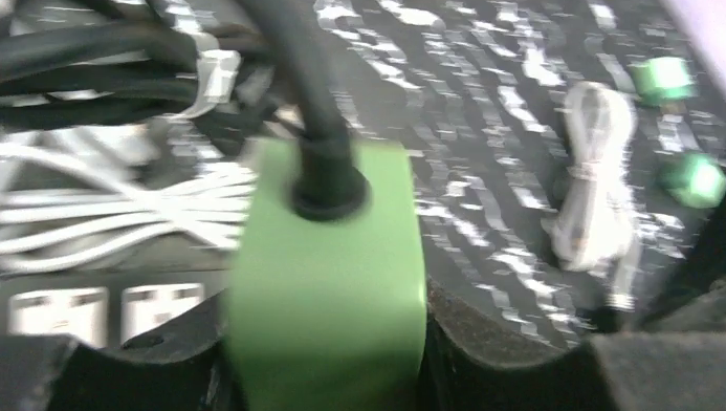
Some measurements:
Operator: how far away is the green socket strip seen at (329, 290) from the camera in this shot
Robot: 8.1 centimeters
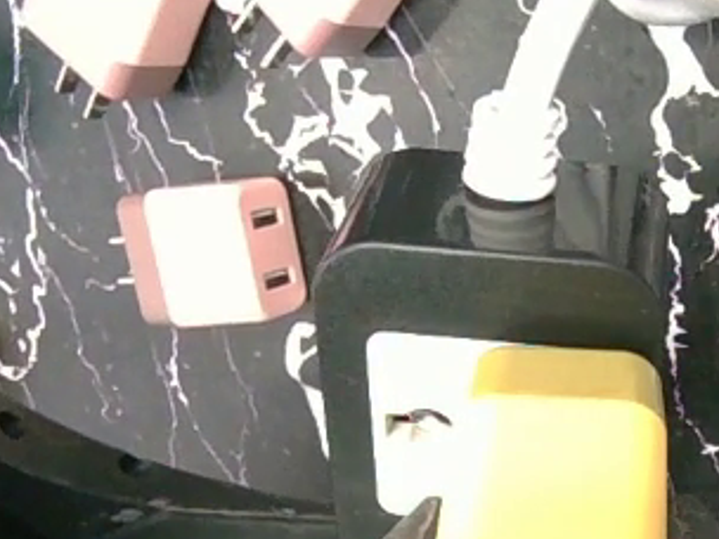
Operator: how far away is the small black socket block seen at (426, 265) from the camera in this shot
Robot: 13.8 centimeters
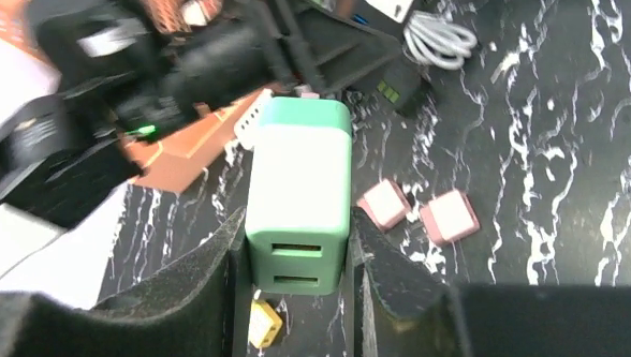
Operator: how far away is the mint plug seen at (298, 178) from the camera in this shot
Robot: 12.5 centimeters
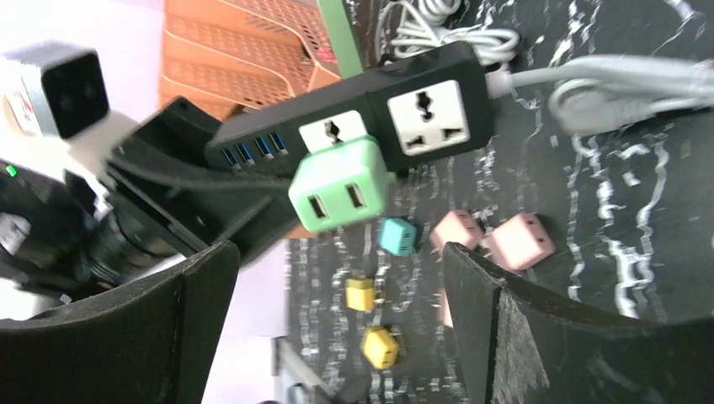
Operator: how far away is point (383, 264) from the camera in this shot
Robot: 53.6 centimeters
